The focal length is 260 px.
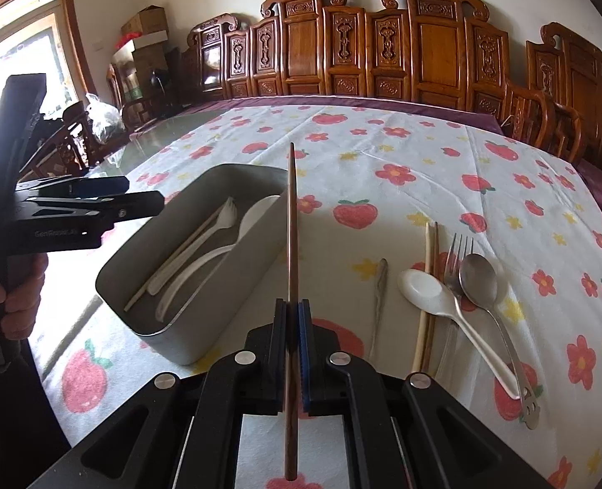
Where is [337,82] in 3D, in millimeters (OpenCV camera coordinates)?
(193, -831, 1126)

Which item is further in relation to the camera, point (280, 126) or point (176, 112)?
point (176, 112)

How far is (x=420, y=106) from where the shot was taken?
3.004 feet

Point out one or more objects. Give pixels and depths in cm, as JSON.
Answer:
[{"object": "grey metal rectangular tray", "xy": [227, 310], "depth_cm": 19.5}, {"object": "steel spoon", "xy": [481, 285], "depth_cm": 18.4}, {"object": "slim steel handle", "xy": [379, 297], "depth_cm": 20.4}, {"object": "white ceramic spoon", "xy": [431, 293], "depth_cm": 17.9}, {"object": "flower-and-strawberry tablecloth", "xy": [398, 147], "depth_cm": 39.7}, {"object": "steel fork", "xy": [458, 264], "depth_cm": 21.3}]

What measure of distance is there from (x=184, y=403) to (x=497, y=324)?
0.23m

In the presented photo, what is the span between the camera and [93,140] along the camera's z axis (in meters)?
1.18

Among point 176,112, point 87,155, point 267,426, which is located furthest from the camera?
point 176,112

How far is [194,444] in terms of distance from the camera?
4.1 centimetres

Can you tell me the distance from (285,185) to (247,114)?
512mm

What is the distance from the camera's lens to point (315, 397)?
0.07m

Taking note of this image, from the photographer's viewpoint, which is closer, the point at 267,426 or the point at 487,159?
the point at 267,426

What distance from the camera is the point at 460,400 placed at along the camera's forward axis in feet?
0.43

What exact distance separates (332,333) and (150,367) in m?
0.18

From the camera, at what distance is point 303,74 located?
1.19m

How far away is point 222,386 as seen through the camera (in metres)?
0.06

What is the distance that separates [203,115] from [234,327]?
82.6 cm

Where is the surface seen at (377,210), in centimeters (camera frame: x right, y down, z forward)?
(8.8, -3.9, 28.3)

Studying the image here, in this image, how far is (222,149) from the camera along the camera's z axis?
48.2cm
